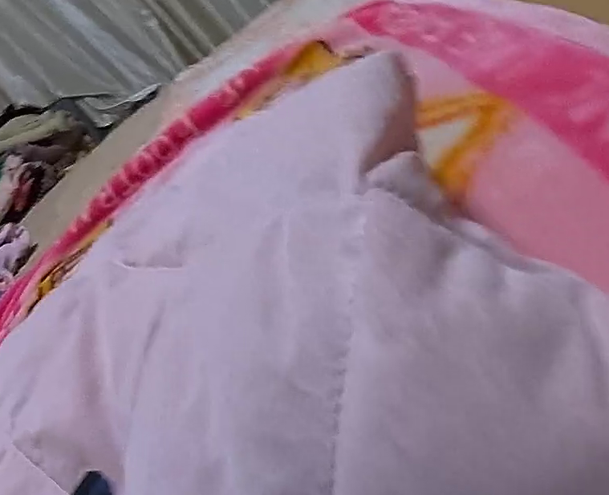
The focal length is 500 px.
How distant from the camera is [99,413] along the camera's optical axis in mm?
129

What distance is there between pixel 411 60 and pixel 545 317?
0.44 m

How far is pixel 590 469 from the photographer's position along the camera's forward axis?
0.06 meters

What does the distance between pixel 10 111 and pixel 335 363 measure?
308.5cm

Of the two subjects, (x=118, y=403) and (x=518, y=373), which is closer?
(x=518, y=373)

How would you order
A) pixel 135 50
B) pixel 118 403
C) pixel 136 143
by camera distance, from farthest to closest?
pixel 135 50, pixel 136 143, pixel 118 403

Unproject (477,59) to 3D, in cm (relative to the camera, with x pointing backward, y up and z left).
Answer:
(-38.7, 16.8, -14.7)

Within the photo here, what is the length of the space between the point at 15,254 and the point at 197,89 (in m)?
0.62

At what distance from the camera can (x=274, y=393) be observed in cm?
8.1

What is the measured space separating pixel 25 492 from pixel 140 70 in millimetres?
2890

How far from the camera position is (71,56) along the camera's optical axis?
2517 millimetres

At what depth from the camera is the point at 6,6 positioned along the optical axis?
7.321ft

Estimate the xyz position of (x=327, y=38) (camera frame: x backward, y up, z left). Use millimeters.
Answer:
(-636, 291, -34)

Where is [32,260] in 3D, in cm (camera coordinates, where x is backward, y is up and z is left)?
(-108.0, -0.5, 66.1)

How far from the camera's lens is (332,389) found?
77mm

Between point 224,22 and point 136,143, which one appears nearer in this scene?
point 136,143

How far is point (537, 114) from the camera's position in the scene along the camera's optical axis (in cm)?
28.3

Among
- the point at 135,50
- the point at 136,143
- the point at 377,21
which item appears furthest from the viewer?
the point at 135,50

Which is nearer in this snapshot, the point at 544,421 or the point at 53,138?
the point at 544,421

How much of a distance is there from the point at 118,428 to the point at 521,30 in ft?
1.43

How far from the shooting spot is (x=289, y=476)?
2.81 inches

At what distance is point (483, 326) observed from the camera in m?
0.07

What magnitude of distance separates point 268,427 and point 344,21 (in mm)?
665
